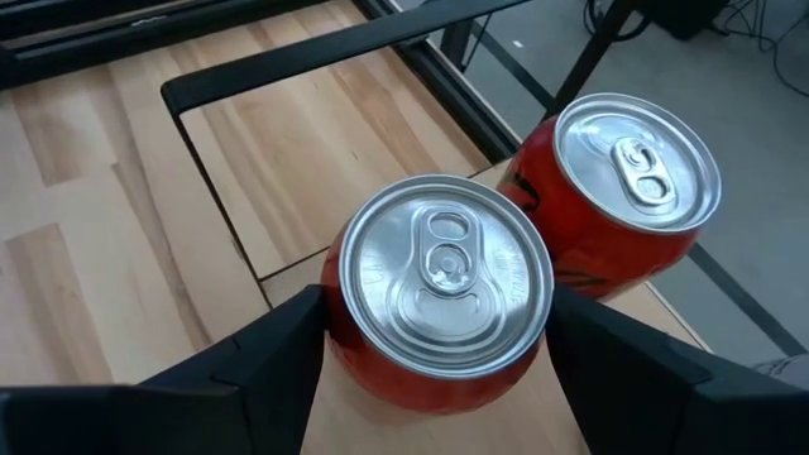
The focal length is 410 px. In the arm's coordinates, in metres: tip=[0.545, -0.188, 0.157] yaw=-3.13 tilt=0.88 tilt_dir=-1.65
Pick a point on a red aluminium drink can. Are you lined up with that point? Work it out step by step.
Red aluminium drink can: pixel (436, 279)
Spot straight below the gripper: (440, 299)
Offset right in the picture: about -0.003 m
Offset up in the picture: about 0.000 m
Picture right, in the arm's axes = (cos(yaw), sin(yaw)) = (cos(-3.13), sin(-3.13)) = (-1.000, -0.012)
Picture up, in the arm's axes = (-sin(yaw), cos(yaw)) = (0.012, -1.000)
Move = offset right * picture right + offset up * picture up = -0.003 * (-1.000, -0.012) + 0.000 * (0.012, -1.000) = (0.003, 0.000) m
New position = tip + move = (0.545, -0.188) + (0.003, 0.000) = (0.548, -0.188) m
Length of the move = sqrt(0.003^2 + 0.000^2) = 0.003 m
Lined up (within 0.02 m)? 0.003 < 0.02, so yes
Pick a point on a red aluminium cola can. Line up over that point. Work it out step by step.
Red aluminium cola can: pixel (611, 181)
Spot straight below the gripper: (440, 299)
Offset right in the picture: about 0.051 m
Offset up in the picture: about 0.035 m
Picture right, in the arm's axes = (cos(yaw), sin(yaw)) = (cos(-3.13), sin(-3.13)) = (-1.000, -0.012)
Picture up, in the arm's axes = (-sin(yaw), cos(yaw)) = (0.012, -1.000)
Move = offset right * picture right + offset up * picture up = 0.051 * (-1.000, -0.012) + 0.035 * (0.012, -1.000) = (-0.051, -0.036) m
New position = tip + move = (0.545, -0.188) + (-0.051, -0.036) = (0.494, -0.224) m
Length of the move = sqrt((-0.051)^2 + (-0.036)^2) = 0.062 m
Already lined up (within 0.02 m)? 0.062 >= 0.02, so no
